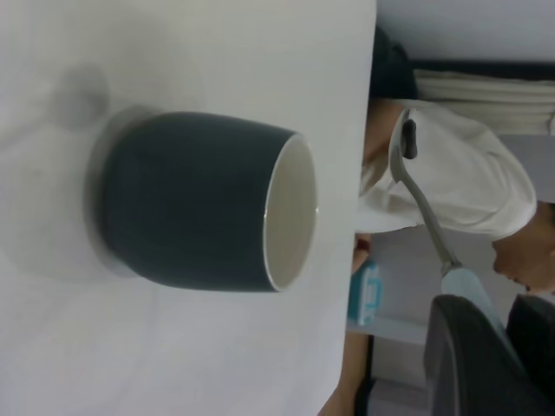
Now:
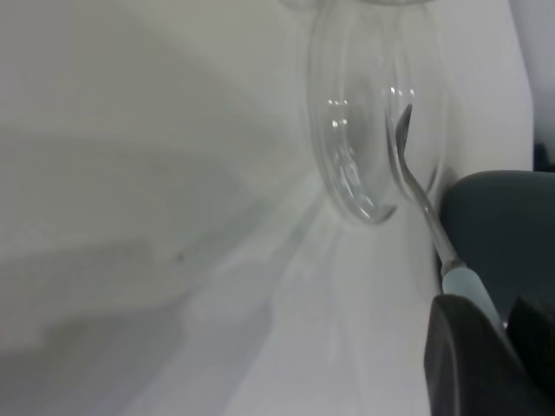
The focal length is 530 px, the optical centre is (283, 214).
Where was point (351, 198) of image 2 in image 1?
out of view
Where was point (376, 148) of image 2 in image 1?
out of view
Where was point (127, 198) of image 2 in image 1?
out of view
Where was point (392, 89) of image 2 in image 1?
out of view
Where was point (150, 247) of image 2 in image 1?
out of view
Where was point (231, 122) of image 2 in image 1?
out of view
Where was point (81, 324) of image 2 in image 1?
out of view
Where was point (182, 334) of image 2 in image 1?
out of view
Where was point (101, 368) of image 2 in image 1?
out of view
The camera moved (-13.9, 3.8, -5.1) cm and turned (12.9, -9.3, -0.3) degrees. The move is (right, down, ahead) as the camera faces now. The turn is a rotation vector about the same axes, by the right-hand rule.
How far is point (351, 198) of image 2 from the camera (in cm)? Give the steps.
In image 1: out of view, so can't triangulate
Estimated depth ≈ 21.4 cm
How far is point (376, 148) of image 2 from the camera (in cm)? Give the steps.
In image 1: out of view, so can't triangulate
Estimated depth ≈ 23.6 cm
